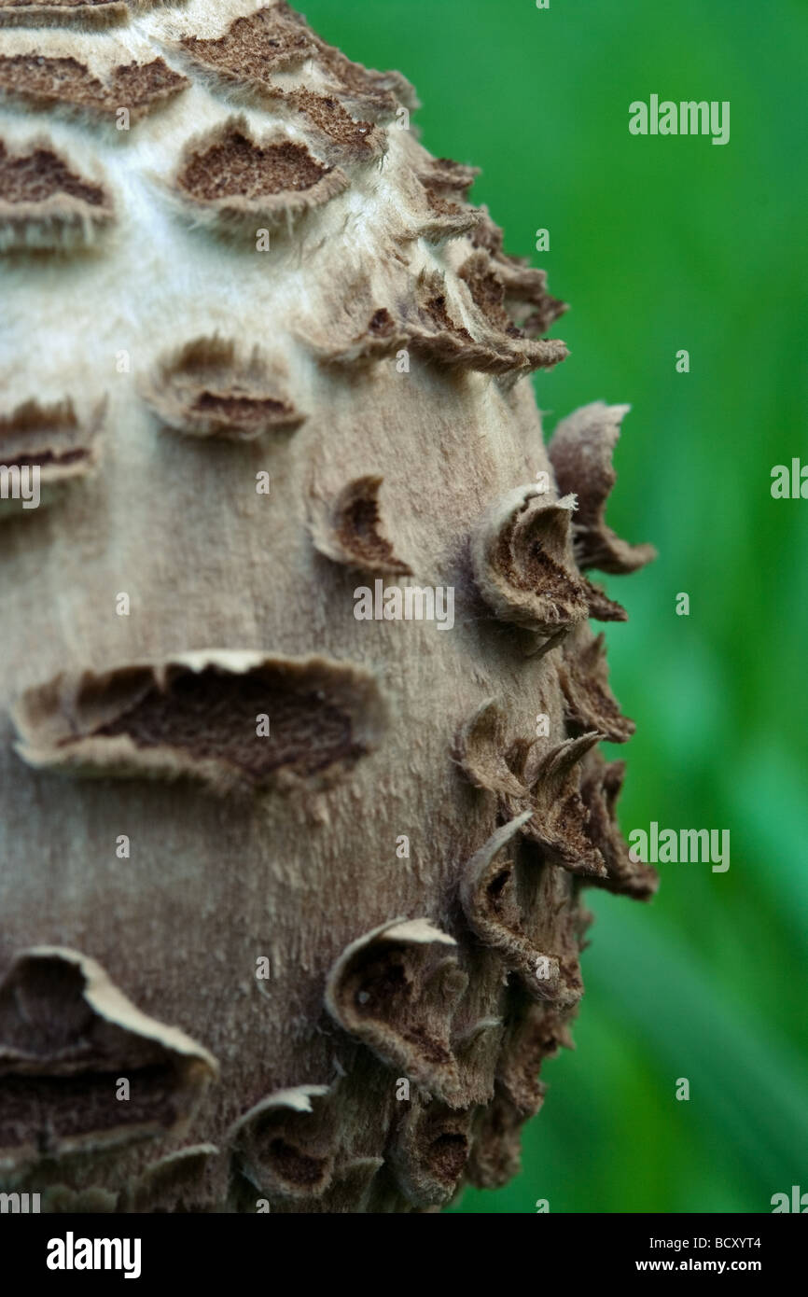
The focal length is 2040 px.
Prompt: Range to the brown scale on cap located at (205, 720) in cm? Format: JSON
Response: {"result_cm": 10.1}

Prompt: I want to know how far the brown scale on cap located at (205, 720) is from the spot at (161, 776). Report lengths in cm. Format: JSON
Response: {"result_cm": 0.4}

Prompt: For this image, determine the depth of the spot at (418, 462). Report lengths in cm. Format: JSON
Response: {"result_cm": 11.1}

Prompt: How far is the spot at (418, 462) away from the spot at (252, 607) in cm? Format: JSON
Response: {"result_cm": 1.4}

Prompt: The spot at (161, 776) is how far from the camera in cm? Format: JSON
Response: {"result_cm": 10.1}

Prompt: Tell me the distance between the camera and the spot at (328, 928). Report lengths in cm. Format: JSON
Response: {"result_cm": 10.7}

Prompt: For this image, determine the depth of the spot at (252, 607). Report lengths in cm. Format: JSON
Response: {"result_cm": 10.4}

